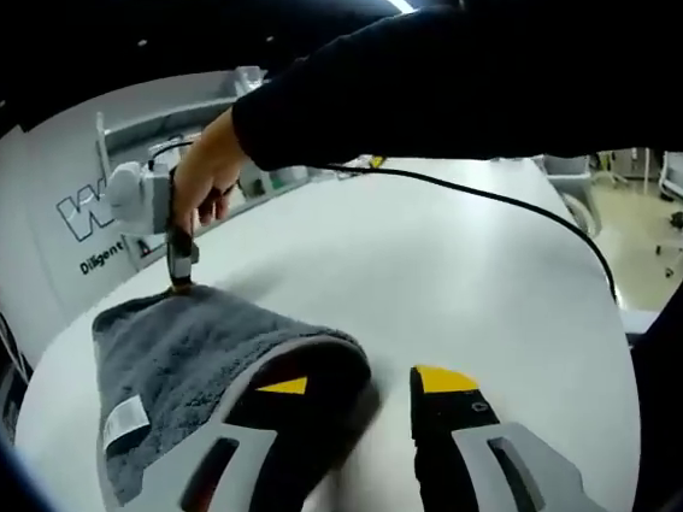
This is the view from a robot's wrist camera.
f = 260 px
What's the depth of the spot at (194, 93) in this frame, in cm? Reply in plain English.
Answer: The spot at (194, 93) lies at roughly 229.4 cm from the camera.
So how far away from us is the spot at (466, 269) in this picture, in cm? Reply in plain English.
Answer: From the viewpoint of this photo, the spot at (466, 269) is 19.2 cm away.
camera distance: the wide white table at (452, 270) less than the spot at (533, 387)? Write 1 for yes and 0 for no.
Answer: 0
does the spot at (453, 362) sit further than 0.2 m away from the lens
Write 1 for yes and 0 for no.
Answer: 0
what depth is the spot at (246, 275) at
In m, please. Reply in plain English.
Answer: From where the picture was taken, the spot at (246, 275) is about 0.336 m away.
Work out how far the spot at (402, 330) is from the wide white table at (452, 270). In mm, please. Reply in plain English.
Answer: Straight-line distance, the spot at (402, 330) to the wide white table at (452, 270): 77 mm.
